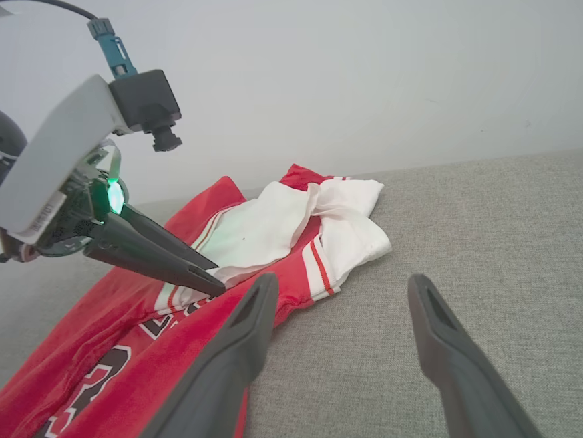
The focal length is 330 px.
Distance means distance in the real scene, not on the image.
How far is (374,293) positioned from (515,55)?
43.2cm

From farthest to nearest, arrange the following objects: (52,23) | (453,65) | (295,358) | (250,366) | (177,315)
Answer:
(52,23), (453,65), (177,315), (295,358), (250,366)

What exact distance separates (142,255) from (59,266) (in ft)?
0.937

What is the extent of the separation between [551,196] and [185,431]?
0.953 feet

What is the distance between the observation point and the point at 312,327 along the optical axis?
0.674 feet

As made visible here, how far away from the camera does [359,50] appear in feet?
1.636

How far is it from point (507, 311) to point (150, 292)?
248 mm

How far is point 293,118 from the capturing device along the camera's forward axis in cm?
59.4

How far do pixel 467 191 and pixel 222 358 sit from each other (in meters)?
0.272

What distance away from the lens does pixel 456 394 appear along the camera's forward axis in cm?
6.4

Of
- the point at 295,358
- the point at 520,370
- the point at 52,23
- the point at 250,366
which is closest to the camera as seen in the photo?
the point at 250,366

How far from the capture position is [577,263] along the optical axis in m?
0.174

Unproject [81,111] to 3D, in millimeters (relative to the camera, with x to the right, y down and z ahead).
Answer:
(-104, -53, 185)

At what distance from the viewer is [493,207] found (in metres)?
0.244

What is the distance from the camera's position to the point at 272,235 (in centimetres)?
26.4

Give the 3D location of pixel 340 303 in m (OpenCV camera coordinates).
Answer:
(0.032, 0.056, 0.212)

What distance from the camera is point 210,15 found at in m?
0.545

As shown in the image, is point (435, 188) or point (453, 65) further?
point (453, 65)

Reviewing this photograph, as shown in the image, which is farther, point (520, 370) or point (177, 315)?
point (177, 315)

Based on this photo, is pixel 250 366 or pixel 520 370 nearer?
pixel 250 366

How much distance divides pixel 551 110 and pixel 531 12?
13.6cm

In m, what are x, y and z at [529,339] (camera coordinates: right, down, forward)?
(0.122, 0.061, 0.148)

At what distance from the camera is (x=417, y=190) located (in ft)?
1.014
